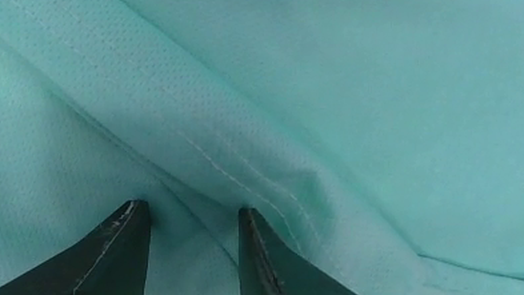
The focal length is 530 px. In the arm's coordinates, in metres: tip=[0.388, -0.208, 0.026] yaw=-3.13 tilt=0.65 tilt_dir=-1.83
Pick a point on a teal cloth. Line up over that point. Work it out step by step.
Teal cloth: pixel (362, 36)
Where the gripper would land: (187, 206)
Error right in the image ≈ 0.052 m
Error up in the image ≈ 0.050 m
Image right, in the arm's axes = (cos(yaw), sin(yaw)) = (cos(-3.13), sin(-3.13)) = (-1.000, -0.012)
Image up, in the arm's axes = (-sin(yaw), cos(yaw)) = (0.012, -1.000)
Move = error right · image right + error up · image up = 0.052 · (-1.000, -0.012) + 0.050 · (0.012, -1.000) = (-0.051, -0.051) m
Target = tip + move = (0.388, -0.208) + (-0.051, -0.051) = (0.337, -0.259) m
Length of the move = √((-0.051)² + (-0.051)²) = 0.072 m
Already lined up (within 0.02 m)? 0.072 ≥ 0.02, so no
